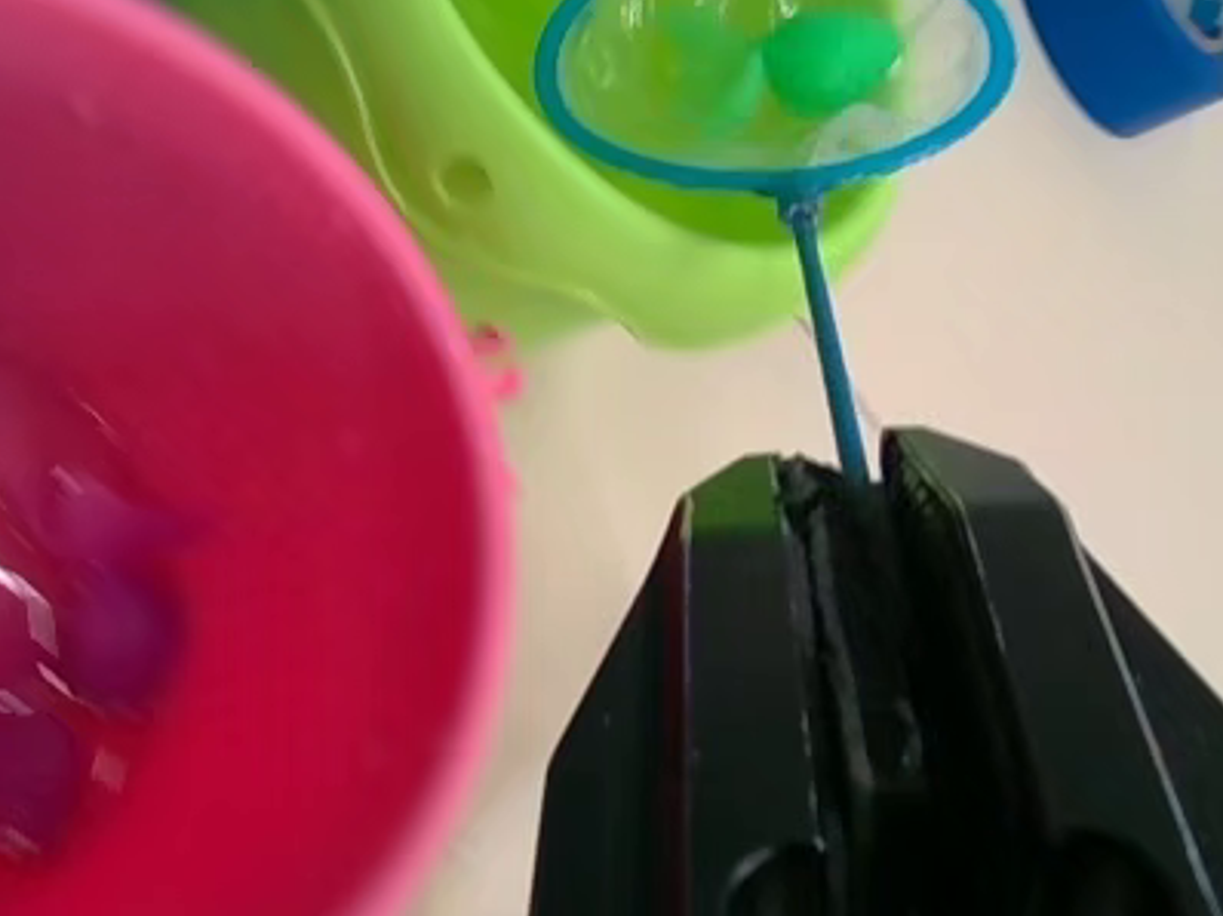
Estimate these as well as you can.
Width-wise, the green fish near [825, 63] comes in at two centimetres.
